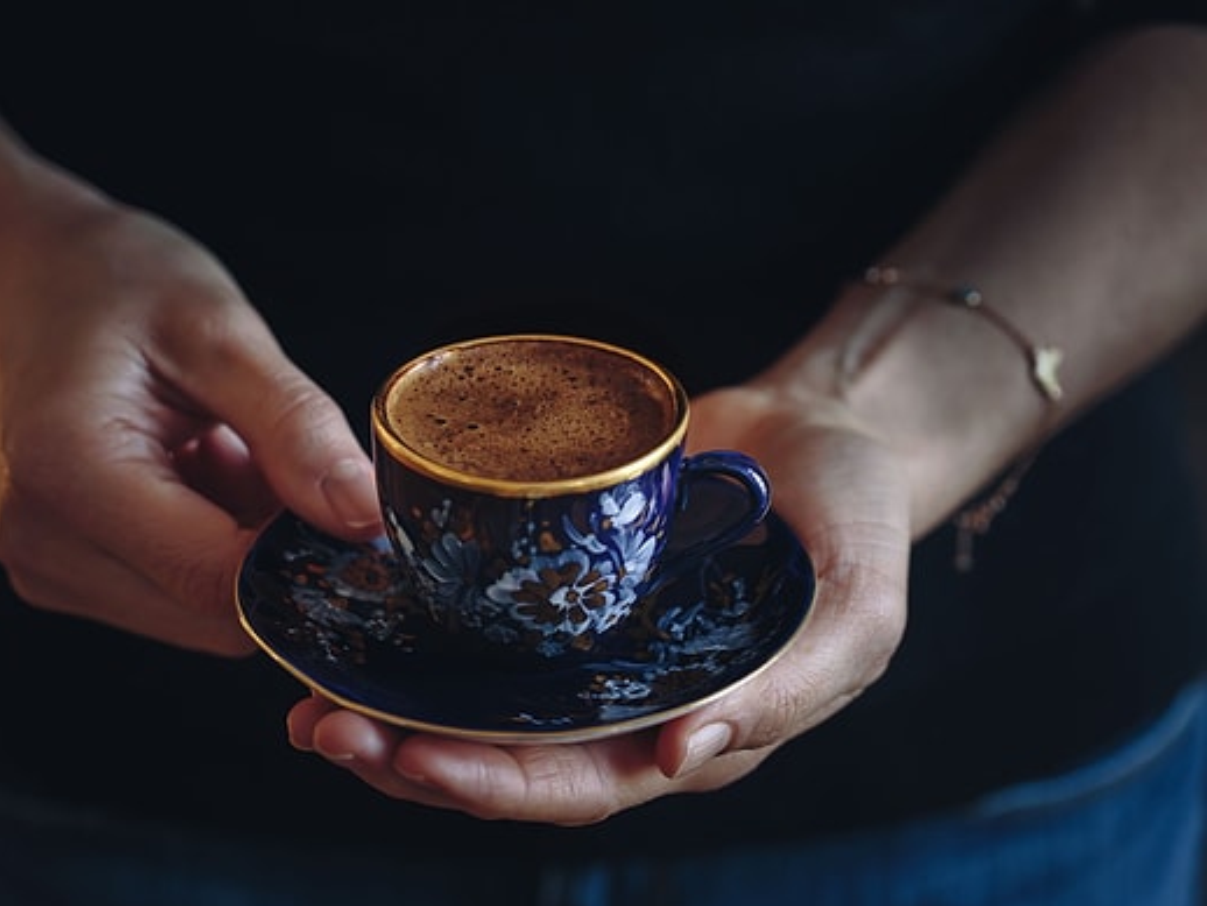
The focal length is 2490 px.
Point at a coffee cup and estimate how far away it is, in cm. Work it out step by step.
Location: (546, 487)
Edge pixels: (373, 459), (760, 520)
Apparent size = sqrt((760 - 373)**2 + (520 - 459)**2) = 392 px
Real size ~ 7.7 cm
Distance = focal length * real size / apparent size = 2490 * 7.7 / 392 = 48.9 cm
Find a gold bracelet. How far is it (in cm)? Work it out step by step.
Location: (1035, 373)
Edge pixels: (963, 285), (972, 567)
Apparent size = sqrt((972 - 963)**2 + (567 - 285)**2) = 282 px
Real size ~ 6.7 cm
Distance = focal length * real size / apparent size = 2490 * 6.7 / 282 = 59.2 cm
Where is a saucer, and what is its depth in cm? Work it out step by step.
Location: (516, 704)
Edge pixels: (241, 620), (786, 643)
Apparent size = sqrt((786 - 241)**2 + (643 - 620)**2) = 545 px
Real size ~ 10.8 cm
Distance = focal length * real size / apparent size = 2490 * 10.8 / 545 = 49.3 cm
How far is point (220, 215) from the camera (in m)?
0.595
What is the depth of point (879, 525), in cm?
51.3
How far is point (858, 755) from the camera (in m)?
0.608
